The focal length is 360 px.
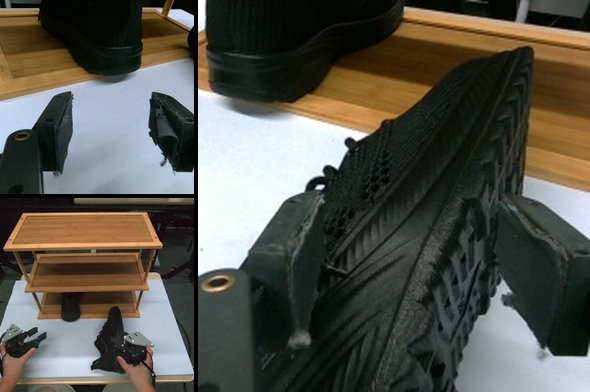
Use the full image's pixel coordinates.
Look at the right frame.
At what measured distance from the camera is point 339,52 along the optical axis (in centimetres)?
35.0

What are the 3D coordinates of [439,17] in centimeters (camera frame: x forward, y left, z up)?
(42.5, -5.3, 21.4)

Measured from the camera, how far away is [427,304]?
0.259 feet

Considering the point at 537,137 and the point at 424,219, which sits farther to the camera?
the point at 537,137

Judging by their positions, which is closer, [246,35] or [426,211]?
[426,211]

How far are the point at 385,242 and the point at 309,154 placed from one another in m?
0.184

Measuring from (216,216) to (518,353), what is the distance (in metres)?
0.188

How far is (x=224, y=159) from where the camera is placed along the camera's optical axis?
0.844ft

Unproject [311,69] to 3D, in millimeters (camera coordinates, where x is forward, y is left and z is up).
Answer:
(300, 70, 108)

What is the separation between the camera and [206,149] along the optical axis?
265mm

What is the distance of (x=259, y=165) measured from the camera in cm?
25.3

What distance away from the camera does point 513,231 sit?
0.087m

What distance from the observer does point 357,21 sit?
0.340 metres

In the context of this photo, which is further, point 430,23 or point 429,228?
point 430,23

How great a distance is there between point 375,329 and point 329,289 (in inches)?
0.68

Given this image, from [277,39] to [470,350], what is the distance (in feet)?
0.807

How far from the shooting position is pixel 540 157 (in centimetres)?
24.7
